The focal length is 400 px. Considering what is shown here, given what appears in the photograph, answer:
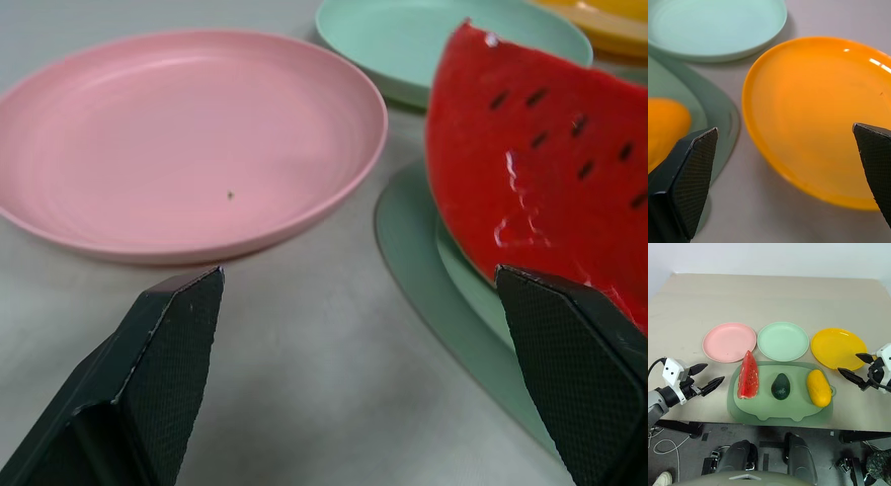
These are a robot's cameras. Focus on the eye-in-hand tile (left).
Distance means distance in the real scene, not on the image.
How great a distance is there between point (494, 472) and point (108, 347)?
120mm

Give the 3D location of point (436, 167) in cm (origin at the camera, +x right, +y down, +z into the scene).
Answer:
(4.5, -3.1, 16.0)

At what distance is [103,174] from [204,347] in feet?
0.496

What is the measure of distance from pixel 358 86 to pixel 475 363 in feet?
0.540

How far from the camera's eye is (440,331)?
154mm

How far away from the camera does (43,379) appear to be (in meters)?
0.136

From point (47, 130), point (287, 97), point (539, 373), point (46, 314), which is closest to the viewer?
point (539, 373)

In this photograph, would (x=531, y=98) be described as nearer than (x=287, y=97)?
Yes

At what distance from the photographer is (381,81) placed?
9.46 inches

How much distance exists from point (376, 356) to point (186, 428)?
84 mm

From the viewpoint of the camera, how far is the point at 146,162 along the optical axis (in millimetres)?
209

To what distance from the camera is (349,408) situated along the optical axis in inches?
5.34

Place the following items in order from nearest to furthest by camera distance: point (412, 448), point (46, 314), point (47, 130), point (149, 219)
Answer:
point (412, 448)
point (46, 314)
point (149, 219)
point (47, 130)

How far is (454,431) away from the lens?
0.433ft

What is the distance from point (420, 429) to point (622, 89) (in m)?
0.123

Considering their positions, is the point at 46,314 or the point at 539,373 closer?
the point at 539,373

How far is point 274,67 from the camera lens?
0.884ft

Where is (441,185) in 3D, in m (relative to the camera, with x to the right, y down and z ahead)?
(0.047, -0.024, 0.160)

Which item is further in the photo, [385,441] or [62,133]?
[62,133]

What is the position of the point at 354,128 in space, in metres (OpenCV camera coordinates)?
(0.017, -0.065, 0.222)

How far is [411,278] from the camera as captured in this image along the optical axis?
0.169 meters

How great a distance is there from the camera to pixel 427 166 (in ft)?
0.544

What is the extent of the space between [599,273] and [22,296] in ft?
0.691
